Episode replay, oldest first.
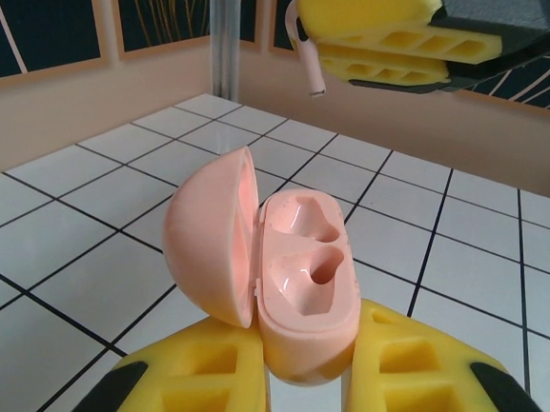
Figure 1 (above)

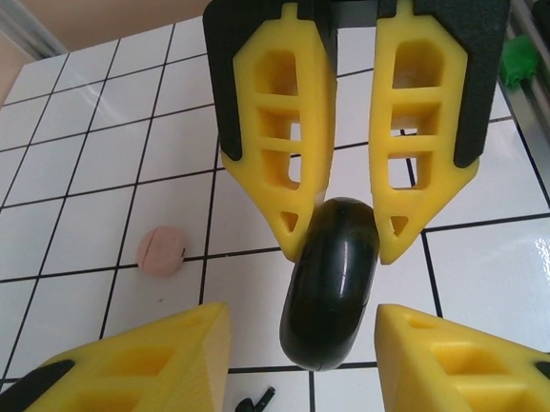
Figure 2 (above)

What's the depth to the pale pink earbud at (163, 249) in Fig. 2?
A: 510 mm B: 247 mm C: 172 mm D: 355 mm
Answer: D: 355 mm
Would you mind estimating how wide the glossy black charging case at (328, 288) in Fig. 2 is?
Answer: 21 mm
